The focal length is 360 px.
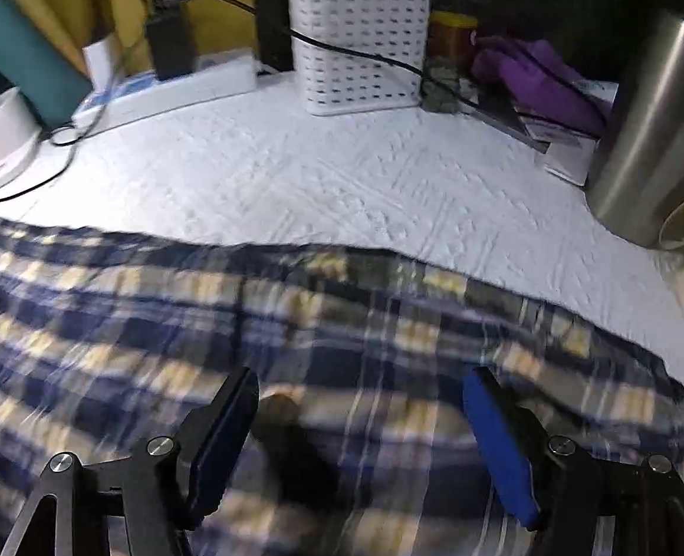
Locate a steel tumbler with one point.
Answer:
(671, 124)

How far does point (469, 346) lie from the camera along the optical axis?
11.2cm

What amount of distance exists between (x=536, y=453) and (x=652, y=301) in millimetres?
175

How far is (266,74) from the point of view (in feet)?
1.030

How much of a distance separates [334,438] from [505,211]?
0.166 m

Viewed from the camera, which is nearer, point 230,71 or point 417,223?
point 417,223

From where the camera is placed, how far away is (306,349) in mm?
123

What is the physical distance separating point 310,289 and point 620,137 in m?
0.199

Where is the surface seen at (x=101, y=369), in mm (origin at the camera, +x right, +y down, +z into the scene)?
(-105, 40, 130)

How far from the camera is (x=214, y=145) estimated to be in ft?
0.810

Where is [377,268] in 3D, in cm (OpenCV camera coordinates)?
(1.3, -0.3, 13.0)

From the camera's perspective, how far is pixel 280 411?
0.115 meters

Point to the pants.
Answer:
(129,325)

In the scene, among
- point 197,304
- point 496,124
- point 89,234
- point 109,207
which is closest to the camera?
point 197,304

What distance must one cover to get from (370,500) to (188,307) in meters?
0.102

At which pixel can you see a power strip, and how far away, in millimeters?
(176,83), 271 millimeters

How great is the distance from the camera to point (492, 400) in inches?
3.42

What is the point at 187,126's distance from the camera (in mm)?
266

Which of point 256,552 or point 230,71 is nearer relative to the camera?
point 256,552

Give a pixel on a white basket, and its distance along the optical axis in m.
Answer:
(365, 42), 0.217 m

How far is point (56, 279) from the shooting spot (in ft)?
0.519
